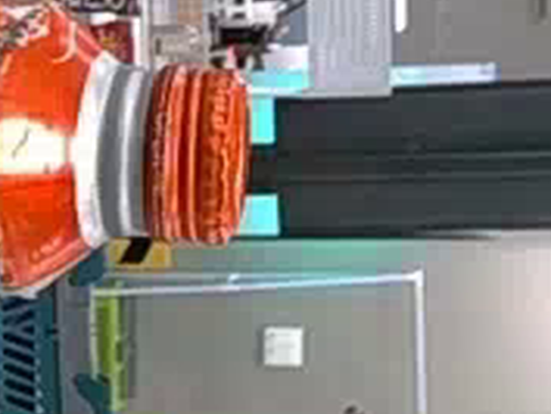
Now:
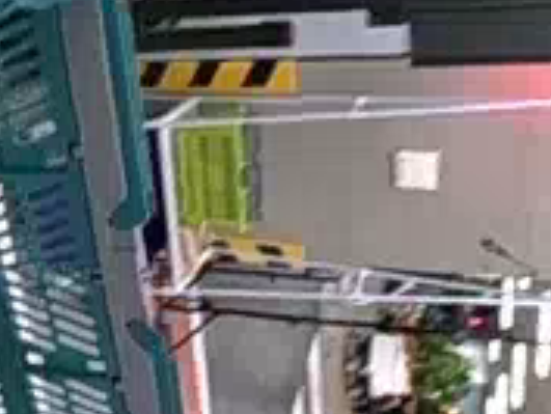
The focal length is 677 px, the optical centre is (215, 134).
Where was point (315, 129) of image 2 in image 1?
[188, 305]
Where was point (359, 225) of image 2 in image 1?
[229, 405]
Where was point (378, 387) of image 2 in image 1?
out of view
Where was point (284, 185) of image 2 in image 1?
[156, 363]
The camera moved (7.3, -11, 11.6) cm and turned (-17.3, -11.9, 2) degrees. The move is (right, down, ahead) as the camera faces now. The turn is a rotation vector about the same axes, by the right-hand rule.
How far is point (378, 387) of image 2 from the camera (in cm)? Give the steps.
Match in image 1: out of view, so can't triangulate
Depth ~ 659.1 cm
